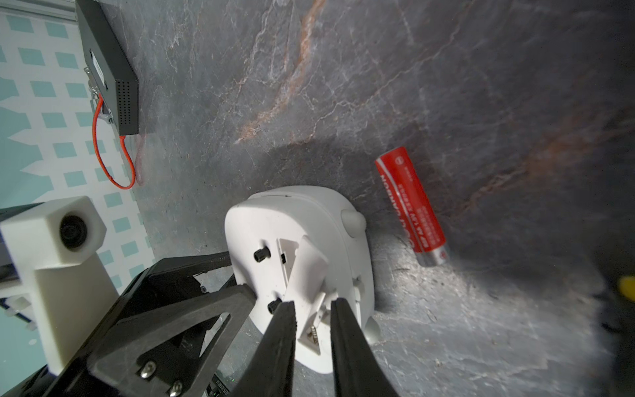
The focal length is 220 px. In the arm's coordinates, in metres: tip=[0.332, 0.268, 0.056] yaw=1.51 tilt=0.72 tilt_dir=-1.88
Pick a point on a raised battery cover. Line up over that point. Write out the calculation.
Raised battery cover: at (305, 271)
Going straight down, the gripper lands at: (331, 302)
Offset right in the picture ≈ -0.013 m
Offset up in the picture ≈ 0.012 m
Picture right, in the arm's axes = (cos(yaw), sin(yaw)) = (cos(1.51), sin(1.51)) = (0.061, 0.998)
Picture up, in the arm's axes = (-sin(yaw), cos(yaw)) = (-0.998, 0.061)
Move = offset right × picture right + offset up × picture up = -0.013 × (0.061, 0.998) + 0.012 × (-0.998, 0.061) = (-0.013, -0.012) m
Target = tip + move = (0.332, 0.268) + (-0.013, -0.012) = (0.319, 0.256) m
Distance to move = √((-0.013)² + (-0.012)²) = 0.018 m
Lined up already (within 0.02 m)? 0.018 < 0.02, so yes
